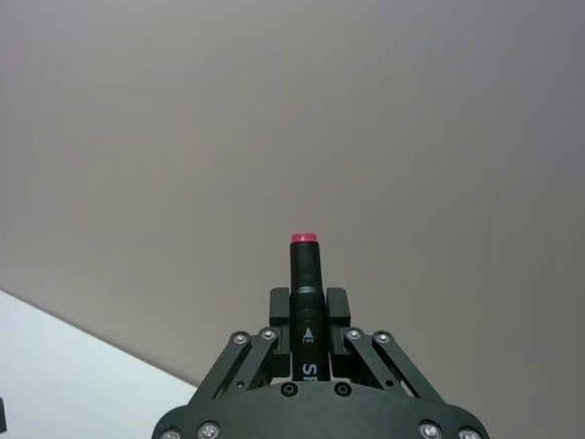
Camera-to-point at (160,74) range (meters)? Format: JSON Answer: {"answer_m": 0.401}
The point at (294,402) — depth (meters)? Format: JSON Answer: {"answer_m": 0.121}
Tell me how far into the scene the point at (210,201) sits, measured from the camera. [meters] Format: JSON Answer: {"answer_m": 0.397}
Compute the depth of the point at (9,410) in camera coordinates. [meters] Format: JSON Answer: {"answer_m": 0.375}
The point at (210,201) from the point at (294,402), distance (meters)? Format: JSON Answer: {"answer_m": 0.297}
How much distance separates the camera from the point at (115,434) (meters)? Format: JSON Answer: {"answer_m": 0.363}
how far away is the point at (533,293) from the camera in this shot
[meters] Format: JSON Answer: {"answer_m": 0.281}
Camera distance of the point at (482,170) (meters)? Format: JSON Answer: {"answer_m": 0.284}
